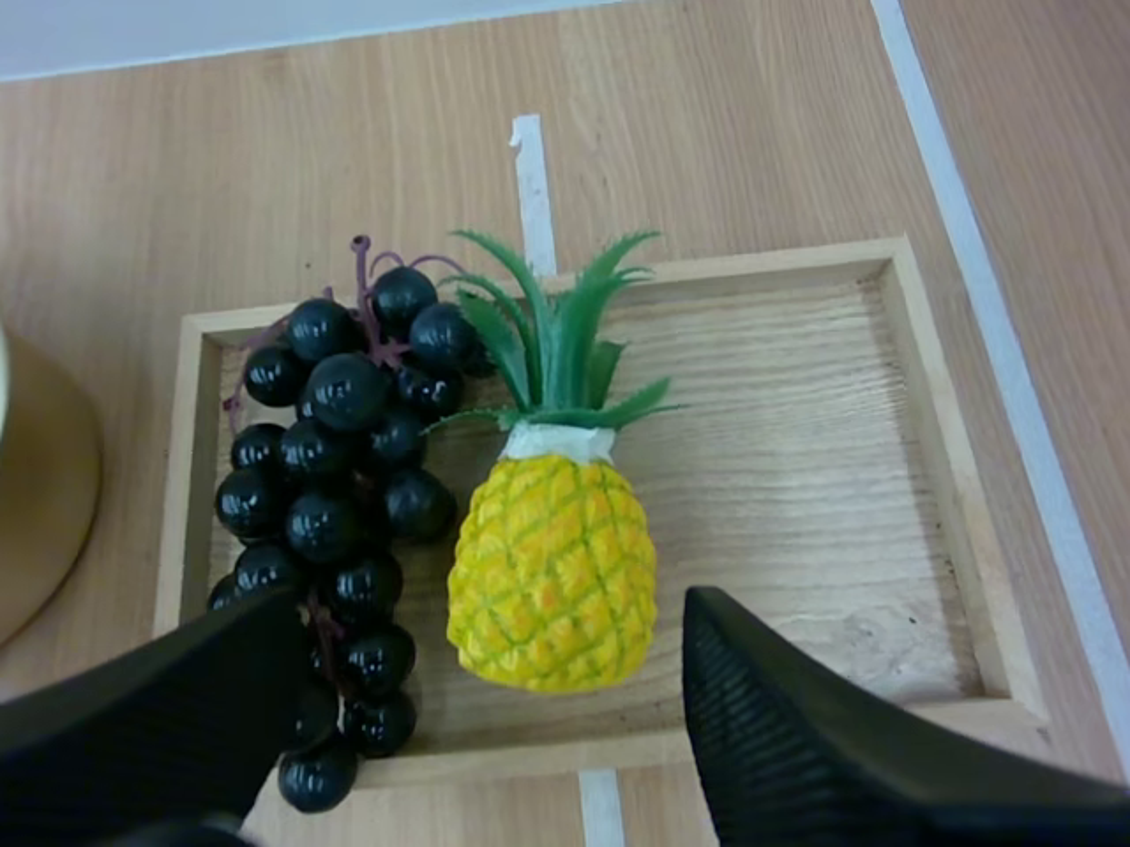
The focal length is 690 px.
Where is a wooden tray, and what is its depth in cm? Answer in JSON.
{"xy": [814, 486], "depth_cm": 22.9}
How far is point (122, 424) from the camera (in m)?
0.26
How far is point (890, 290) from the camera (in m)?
0.24
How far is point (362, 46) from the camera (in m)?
0.31
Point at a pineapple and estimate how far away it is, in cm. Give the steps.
Position in the image: (551, 583)
Endpoints: (555, 692), (561, 297)
Span in pixels = √((561 − 555)² + (692 − 297)²) = 395 px
Physical span ≈ 10.4 cm
Depth = focal length × physical span / span in pixels = 690 × 10.4 / 395 = 18.2 cm
